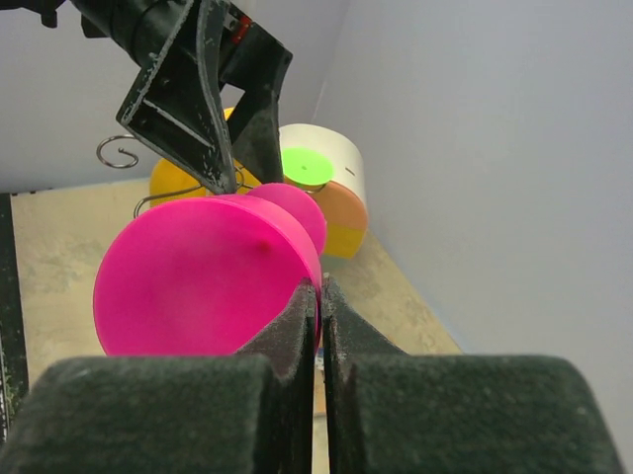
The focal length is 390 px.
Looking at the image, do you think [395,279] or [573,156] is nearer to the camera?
[573,156]

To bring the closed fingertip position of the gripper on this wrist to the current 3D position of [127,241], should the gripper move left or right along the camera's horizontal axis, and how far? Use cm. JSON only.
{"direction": "left", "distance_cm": 6.6}

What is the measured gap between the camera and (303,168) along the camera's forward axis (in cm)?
48.9

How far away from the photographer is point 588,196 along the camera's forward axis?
55.7 cm

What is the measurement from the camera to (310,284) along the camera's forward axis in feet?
0.432

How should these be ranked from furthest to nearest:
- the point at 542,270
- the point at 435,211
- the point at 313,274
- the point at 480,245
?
the point at 435,211
the point at 480,245
the point at 542,270
the point at 313,274

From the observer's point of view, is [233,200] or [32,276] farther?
[32,276]

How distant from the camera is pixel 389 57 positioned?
808mm

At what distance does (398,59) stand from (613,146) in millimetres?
436

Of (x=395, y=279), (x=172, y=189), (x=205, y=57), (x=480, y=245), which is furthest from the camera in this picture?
(x=395, y=279)

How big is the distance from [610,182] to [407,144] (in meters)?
0.380

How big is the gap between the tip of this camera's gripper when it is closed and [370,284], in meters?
0.702

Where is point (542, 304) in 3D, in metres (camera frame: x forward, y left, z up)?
(0.647, -0.369, -0.105)

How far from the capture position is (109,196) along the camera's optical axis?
0.808m

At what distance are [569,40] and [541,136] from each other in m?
0.133

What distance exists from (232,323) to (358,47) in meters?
0.872

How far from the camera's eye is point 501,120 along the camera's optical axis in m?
0.641

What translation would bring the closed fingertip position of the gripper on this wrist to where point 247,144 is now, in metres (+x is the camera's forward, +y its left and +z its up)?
(0.186, 0.064, 0.100)

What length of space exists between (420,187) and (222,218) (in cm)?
72.5

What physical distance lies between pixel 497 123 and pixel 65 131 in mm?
798

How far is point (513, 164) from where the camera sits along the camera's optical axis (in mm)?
640

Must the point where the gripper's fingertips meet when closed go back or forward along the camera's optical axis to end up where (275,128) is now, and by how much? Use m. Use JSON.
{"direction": "forward", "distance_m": 0.182}

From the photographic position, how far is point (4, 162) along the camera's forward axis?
72.6 cm

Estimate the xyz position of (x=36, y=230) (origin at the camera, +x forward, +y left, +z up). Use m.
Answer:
(0.707, 0.529, 0.021)

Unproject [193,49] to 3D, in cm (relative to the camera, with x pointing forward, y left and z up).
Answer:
(23.4, 7.9, 11.7)

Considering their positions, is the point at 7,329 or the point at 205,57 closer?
the point at 205,57

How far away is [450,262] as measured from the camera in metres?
0.786
